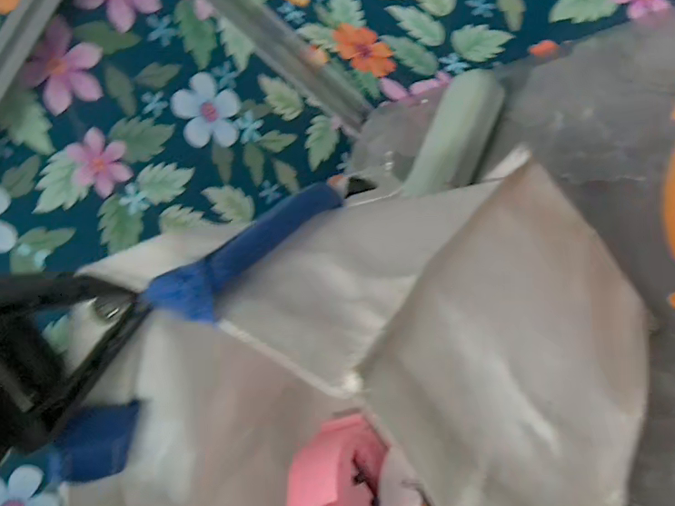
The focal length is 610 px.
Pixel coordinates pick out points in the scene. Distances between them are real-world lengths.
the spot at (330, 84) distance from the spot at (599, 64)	429 millimeters.
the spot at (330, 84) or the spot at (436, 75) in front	The spot at (436, 75).
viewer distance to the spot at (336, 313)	270 millimeters.
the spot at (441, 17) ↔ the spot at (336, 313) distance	511 millimeters.
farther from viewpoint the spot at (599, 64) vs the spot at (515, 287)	The spot at (599, 64).
